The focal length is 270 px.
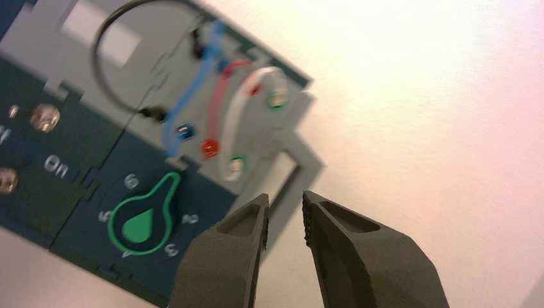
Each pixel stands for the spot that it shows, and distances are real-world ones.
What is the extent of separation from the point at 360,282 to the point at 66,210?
21.6cm

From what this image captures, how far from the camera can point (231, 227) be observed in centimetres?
9.3

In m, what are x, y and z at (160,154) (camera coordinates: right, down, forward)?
(-0.081, -0.001, 0.206)

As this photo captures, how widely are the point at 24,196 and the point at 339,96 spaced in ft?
0.974

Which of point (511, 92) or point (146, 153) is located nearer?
point (146, 153)

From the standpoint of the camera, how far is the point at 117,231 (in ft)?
0.611

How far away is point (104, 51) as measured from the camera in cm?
19.5

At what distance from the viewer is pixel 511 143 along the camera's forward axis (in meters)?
0.339

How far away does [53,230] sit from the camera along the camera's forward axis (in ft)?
0.656

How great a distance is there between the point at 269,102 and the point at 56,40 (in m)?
0.157

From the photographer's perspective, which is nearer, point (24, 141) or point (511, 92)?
point (24, 141)

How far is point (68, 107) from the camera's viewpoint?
19.5cm

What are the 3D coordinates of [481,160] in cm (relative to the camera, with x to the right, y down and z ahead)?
(26.6, 0.6, 33.6)

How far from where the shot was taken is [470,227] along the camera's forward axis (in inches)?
13.46

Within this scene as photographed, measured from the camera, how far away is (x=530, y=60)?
13.10 inches

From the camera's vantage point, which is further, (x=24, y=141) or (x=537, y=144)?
(x=537, y=144)

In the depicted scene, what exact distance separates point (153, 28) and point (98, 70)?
5.0 cm
